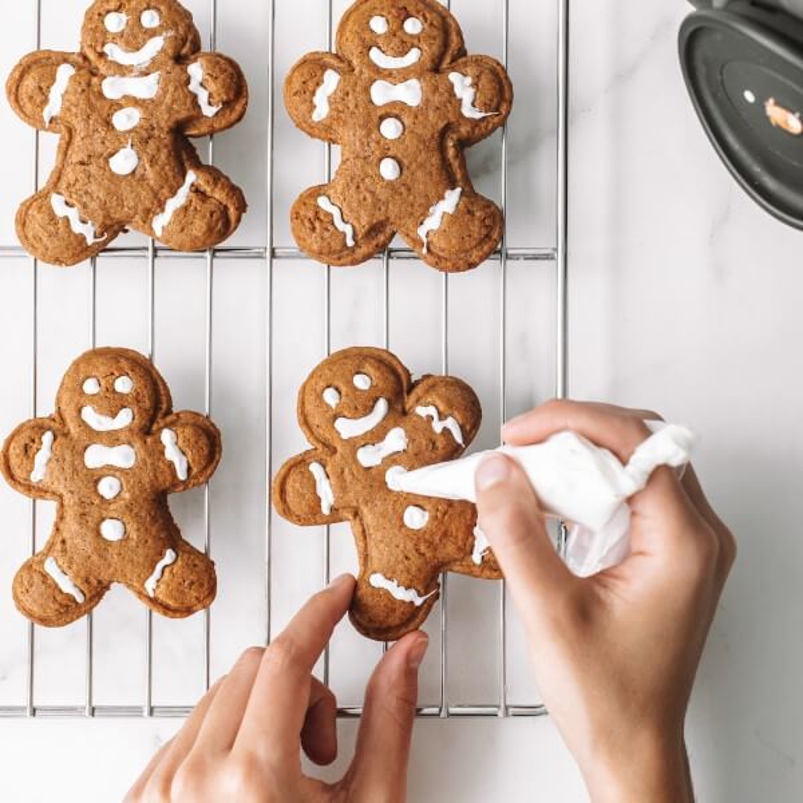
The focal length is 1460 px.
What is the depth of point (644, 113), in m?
0.64
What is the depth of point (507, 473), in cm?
52.6
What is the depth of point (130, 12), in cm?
59.8
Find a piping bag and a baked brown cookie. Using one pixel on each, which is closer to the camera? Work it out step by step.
Piping bag: at (570, 486), depth ≈ 51.7 cm
Baked brown cookie: at (362, 474), depth ≈ 59.4 cm
Comparison: 51.7 < 59.4
Closer: piping bag
